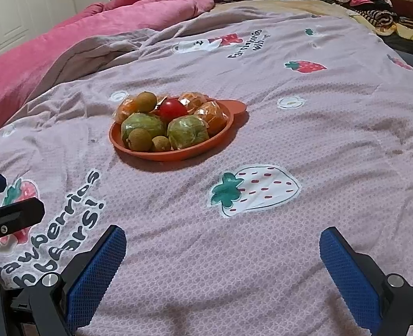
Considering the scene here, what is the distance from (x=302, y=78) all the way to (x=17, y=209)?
374mm

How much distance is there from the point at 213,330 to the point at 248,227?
0.081 meters

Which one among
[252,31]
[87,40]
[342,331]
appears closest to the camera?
[342,331]

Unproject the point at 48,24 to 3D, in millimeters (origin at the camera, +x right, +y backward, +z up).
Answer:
(-1767, -1882, 1532)

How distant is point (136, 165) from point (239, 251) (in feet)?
0.492

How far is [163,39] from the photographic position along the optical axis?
598 millimetres

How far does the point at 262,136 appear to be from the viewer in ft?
0.811

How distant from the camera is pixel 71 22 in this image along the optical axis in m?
1.166

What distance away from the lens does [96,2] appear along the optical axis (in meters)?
1.320

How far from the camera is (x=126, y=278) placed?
0.158 meters

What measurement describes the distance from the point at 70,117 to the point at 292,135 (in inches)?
14.11

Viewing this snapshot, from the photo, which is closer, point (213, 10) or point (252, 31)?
point (252, 31)

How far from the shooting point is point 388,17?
0.945 meters

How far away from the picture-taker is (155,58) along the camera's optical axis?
49.6 centimetres

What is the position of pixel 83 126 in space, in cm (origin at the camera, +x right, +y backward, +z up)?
(-19.2, -33.7, 6.3)

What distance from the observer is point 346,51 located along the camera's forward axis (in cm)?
42.4

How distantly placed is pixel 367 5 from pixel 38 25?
116.28 inches

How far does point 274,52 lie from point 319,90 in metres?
0.192

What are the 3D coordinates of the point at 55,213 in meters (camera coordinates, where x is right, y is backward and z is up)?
(-0.161, -0.217, -0.049)

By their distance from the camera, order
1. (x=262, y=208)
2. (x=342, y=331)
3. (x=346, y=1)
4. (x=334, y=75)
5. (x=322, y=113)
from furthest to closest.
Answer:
(x=346, y=1), (x=334, y=75), (x=322, y=113), (x=262, y=208), (x=342, y=331)

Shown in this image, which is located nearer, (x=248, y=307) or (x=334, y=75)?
(x=248, y=307)

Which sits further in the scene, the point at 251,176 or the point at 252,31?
the point at 252,31

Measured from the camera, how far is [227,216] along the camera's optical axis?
19.1 centimetres
